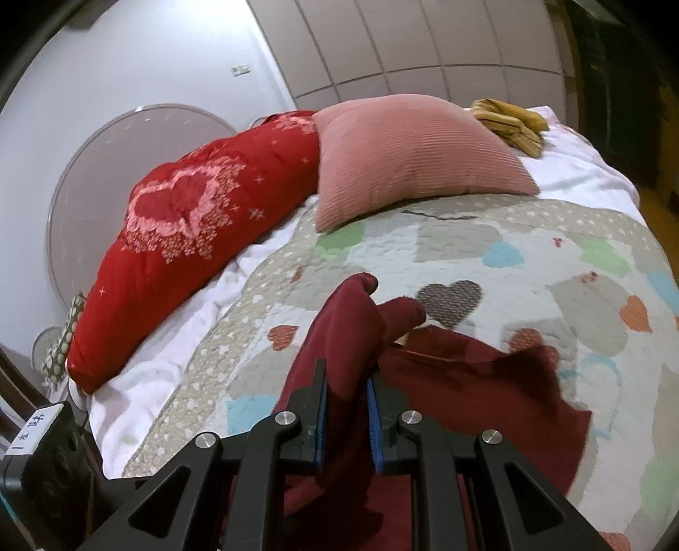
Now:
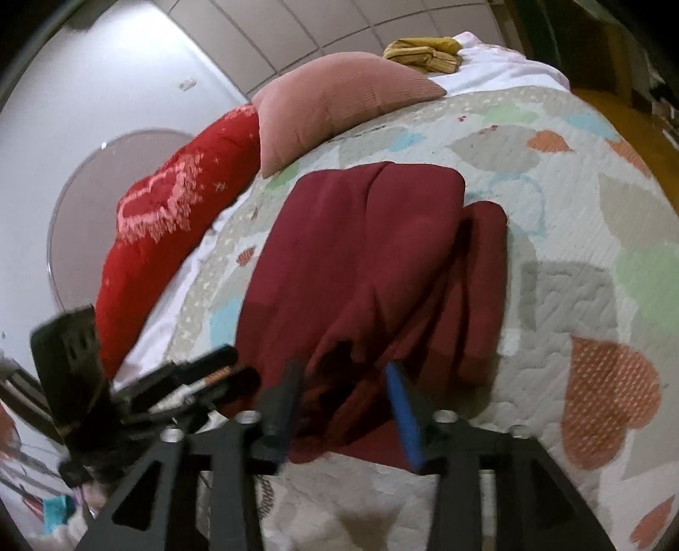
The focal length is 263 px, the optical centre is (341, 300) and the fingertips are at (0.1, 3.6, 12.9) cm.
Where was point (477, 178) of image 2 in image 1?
[574, 352]
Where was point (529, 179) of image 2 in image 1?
[615, 366]
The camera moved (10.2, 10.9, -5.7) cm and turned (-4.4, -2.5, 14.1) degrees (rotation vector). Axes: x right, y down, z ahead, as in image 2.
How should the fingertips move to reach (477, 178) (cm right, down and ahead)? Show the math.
In image 1: (574, 352)
Lens distortion: too large to triangulate
Depth by eye ≈ 23.1 cm
Right of the camera ≈ 14.5 cm
Down from the camera ≈ -13.1 cm
From the fingertips = (right, down, depth) − fingertips = (14.5, -13.1, 23.1) − (0.1, 3.6, 12.9) = (14.4, -16.7, 10.2) cm
Between the fingers? no
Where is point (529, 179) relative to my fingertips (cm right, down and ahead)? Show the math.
In image 1: (615, 366)
Lens distortion: too large to triangulate
Depth by eye ≈ 19.4 cm
Right of the camera ≈ 19.1 cm
Down from the camera ≈ -12.4 cm
From the fingertips = (right, down, depth) − fingertips = (19.1, -12.4, 19.4) − (0.1, 3.6, 12.9) = (19.0, -16.0, 6.5) cm
Between the fingers? no
